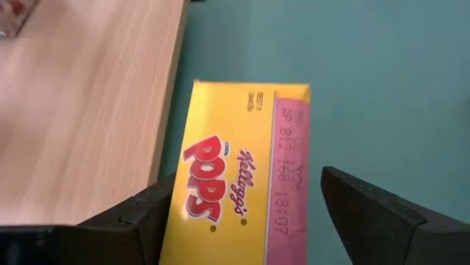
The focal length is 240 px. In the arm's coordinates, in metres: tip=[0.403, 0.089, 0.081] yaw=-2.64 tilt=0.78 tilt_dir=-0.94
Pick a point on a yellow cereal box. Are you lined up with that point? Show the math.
Yellow cereal box: pixel (235, 147)
Spot straight below the gripper: (258, 176)
Offset right in the picture ≈ -0.005 m
Offset up in the picture ≈ -0.002 m
Picture right, in the arm's axes = (cos(yaw), sin(yaw)) = (cos(-2.64), sin(-2.64)) = (-0.877, -0.481)
Picture up, in the arm's axes = (-sin(yaw), cos(yaw)) = (0.481, -0.877)
Move = offset right * picture right + offset up * picture up = -0.005 * (-0.877, -0.481) + (-0.002) * (0.481, -0.877) = (0.003, 0.004) m
New position = tip + move = (0.403, 0.089) + (0.003, 0.004) = (0.406, 0.093) m
Length of the move = sqrt(0.003^2 + 0.004^2) = 0.005 m
Lined up (within 0.02 m)? 0.005 < 0.02, so yes
